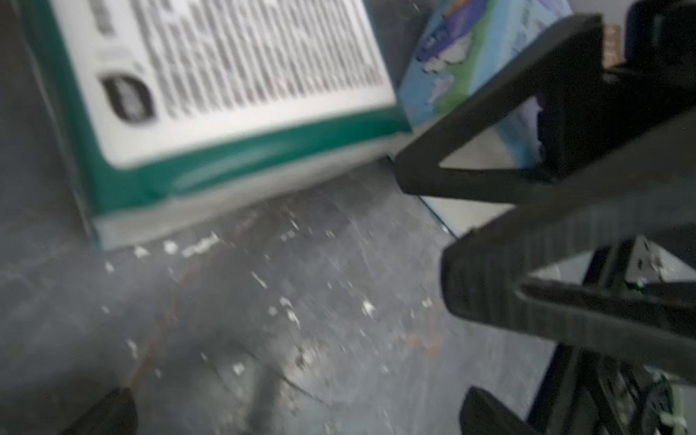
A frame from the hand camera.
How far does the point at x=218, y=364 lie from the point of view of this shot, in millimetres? around 112 millimetres
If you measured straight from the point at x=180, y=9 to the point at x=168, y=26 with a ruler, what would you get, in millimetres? around 5 millimetres
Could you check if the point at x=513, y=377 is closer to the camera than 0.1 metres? no
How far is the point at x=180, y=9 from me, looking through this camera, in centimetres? around 6.3 centimetres
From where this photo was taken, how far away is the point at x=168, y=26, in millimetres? around 61 millimetres
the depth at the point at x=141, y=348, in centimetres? around 9.8 centimetres
